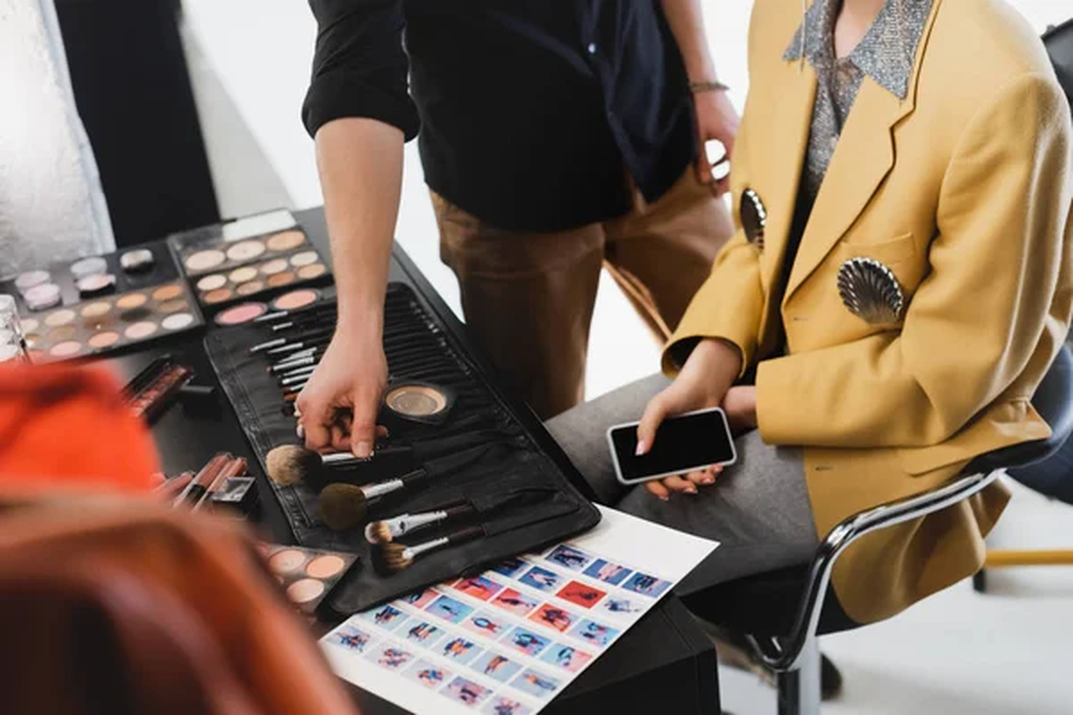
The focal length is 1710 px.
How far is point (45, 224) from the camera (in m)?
2.738
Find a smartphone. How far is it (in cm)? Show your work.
Pixel: (673, 447)
Opposite edges: (612, 460), (730, 435)
Apparent span = sqrt((730 - 612)**2 + (460 - 435)**2) = 121 px
Real span ~ 14.7 cm
Distance = focal length * real span / apparent span = 1710 * 14.7 / 121 = 207.7 cm
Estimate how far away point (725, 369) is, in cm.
223.9
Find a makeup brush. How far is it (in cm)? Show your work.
Pixel: (410, 555)
Opposite edges: (372, 563), (483, 529)
Apparent span = sqrt((483 - 372)**2 + (563 - 529)**2) = 116 px
Real span ~ 11.8 cm
Distance = focal length * real span / apparent span = 1710 * 11.8 / 116 = 173.9 cm
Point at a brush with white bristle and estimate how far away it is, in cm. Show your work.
Pixel: (415, 522)
Opposite edges: (365, 535), (474, 508)
Apparent span = sqrt((474 - 365)**2 + (535 - 508)**2) = 112 px
Real span ~ 11.7 cm
Distance = focal length * real span / apparent span = 1710 * 11.7 / 112 = 178.6 cm
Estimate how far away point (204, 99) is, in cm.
292.7
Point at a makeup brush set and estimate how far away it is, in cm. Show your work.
Pixel: (413, 467)
Opposite edges: (210, 338), (553, 542)
Apparent span = sqrt((553 - 210)**2 + (542 - 338)**2) = 399 px
Real span ~ 44.1 cm
Distance = focal length * real span / apparent span = 1710 * 44.1 / 399 = 189.0 cm
